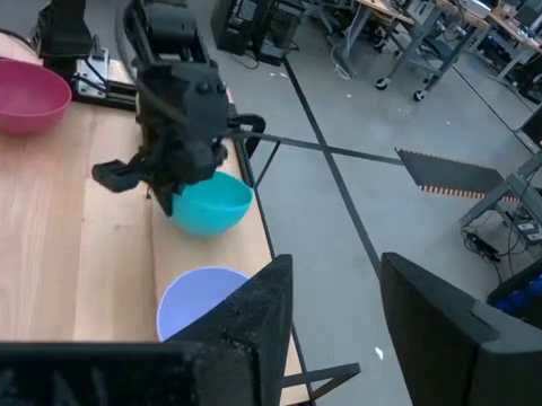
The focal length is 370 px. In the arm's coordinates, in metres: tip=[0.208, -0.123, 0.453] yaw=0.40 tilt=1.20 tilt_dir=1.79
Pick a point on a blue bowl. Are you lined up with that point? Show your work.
Blue bowl: pixel (201, 204)
Spot straight below the gripper: below the picture
Gap right in the picture ≈ -0.020 m
Gap up in the picture ≈ 0.306 m
Picture right, in the arm's axes = (cos(yaw), sin(yaw)) = (cos(0.40), sin(0.40)) = (0.921, 0.389)
Picture up, in the arm's axes = (-sin(yaw), cos(yaw)) = (-0.389, 0.921)
Move = gap right × picture right + gap up × picture up = -0.020 × (0.921, 0.389) + 0.306 × (-0.389, 0.921) = (-0.137, 0.274) m
New position = tip + move = (0.208, -0.123) + (-0.137, 0.274) = (0.071, 0.151) m
Length of the move = √((-0.137)² + 0.274²) = 0.306 m
Lined up (within 0.02 m)? 0.306 ≥ 0.02, so no
